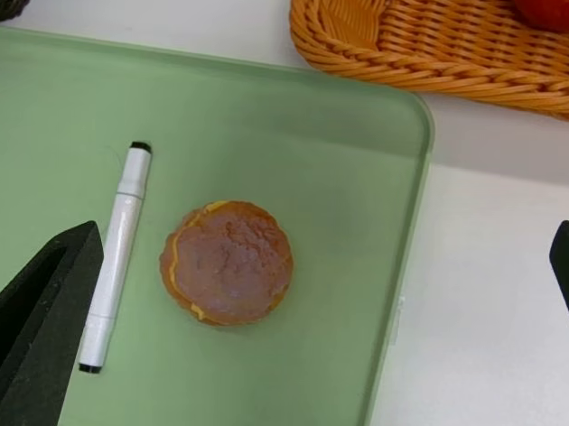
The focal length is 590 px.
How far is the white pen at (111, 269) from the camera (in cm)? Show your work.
Actual size ≈ 15.3 cm
Endpoints: (88, 371), (142, 142)
Size in the image = √((142 - 88)² + (371 - 142)²) = 235 px
Depth = focal length × actual size / size in the image = 590 × 15.3 / 235 = 38.4 cm
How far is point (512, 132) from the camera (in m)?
0.363
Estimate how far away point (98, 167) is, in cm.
40.8
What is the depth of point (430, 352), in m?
0.347
